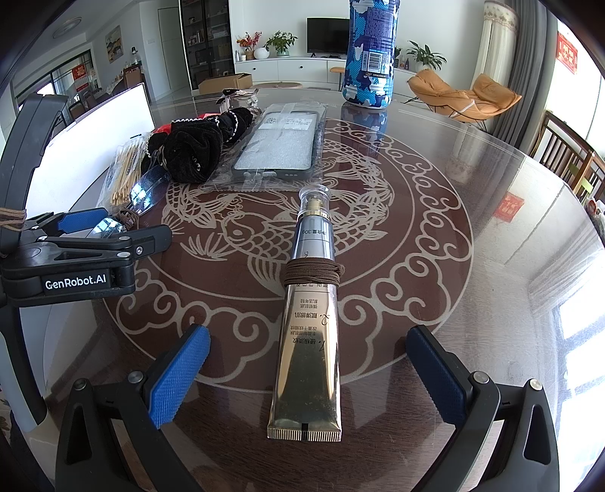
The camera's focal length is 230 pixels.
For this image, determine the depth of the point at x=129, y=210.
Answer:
147mm.
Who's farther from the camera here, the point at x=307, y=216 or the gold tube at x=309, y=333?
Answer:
The point at x=307, y=216.
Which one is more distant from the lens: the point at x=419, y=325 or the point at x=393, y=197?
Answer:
The point at x=393, y=197.
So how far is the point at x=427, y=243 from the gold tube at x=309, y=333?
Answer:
104mm.
